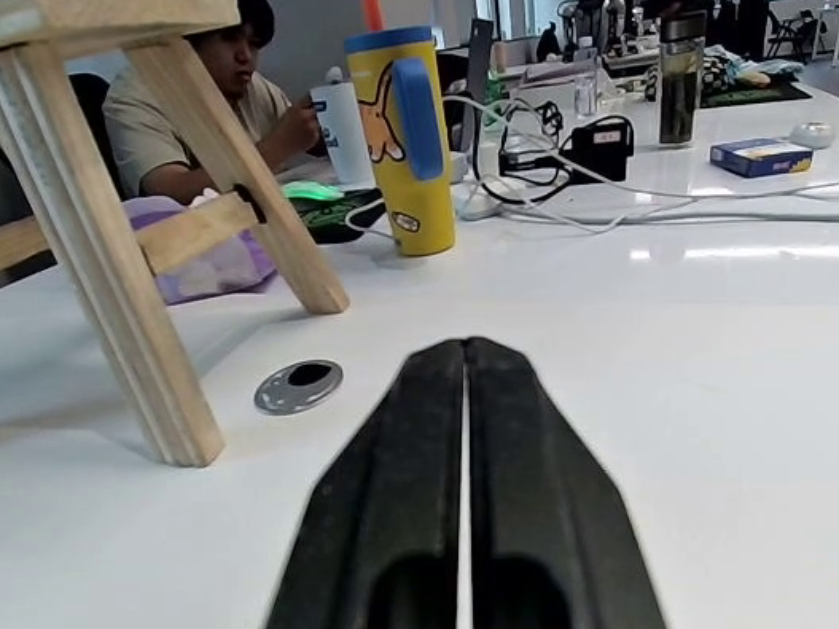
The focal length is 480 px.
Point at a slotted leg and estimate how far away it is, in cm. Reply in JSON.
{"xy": [29, 107], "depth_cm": 21.2}
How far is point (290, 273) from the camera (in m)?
0.387
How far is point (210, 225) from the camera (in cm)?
30.2
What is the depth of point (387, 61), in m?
0.425
